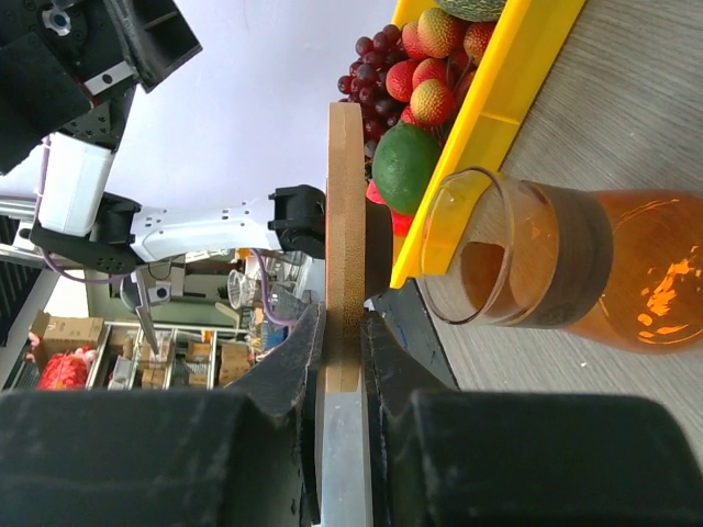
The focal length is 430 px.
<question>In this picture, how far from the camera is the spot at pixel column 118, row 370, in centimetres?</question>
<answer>394.3</answer>
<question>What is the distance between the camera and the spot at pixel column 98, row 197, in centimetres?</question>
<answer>48.7</answer>
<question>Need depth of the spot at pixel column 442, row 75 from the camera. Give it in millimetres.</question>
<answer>380</answer>
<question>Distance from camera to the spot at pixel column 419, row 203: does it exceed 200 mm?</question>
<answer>Yes.</answer>
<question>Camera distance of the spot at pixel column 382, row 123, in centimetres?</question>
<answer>47.3</answer>
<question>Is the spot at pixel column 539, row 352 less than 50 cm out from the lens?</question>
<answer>Yes.</answer>
